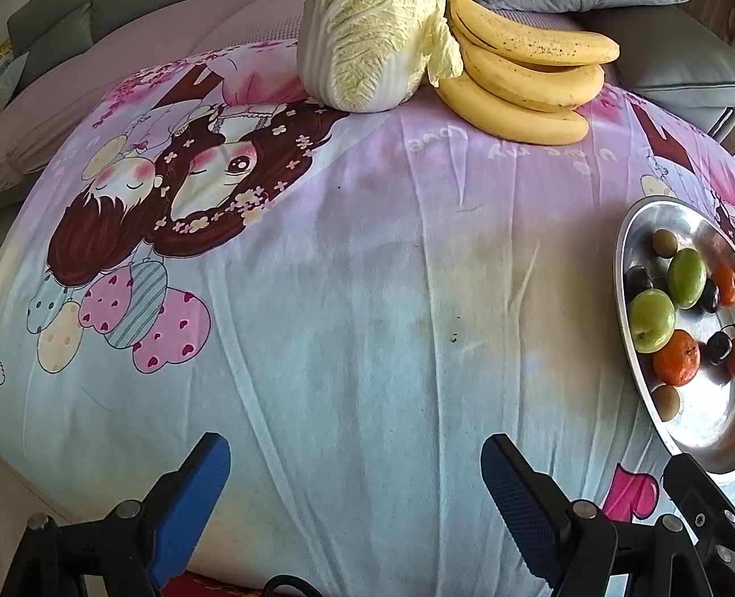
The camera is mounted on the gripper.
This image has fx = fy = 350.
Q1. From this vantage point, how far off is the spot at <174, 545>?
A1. roughly 58 millimetres

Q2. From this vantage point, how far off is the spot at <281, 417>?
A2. roughly 192 millimetres

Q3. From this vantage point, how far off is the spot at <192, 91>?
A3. roughly 344 millimetres

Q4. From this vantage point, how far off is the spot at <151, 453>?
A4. roughly 183 millimetres

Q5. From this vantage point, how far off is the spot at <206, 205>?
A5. roughly 266 millimetres

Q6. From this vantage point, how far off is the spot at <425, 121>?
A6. roughly 284 millimetres

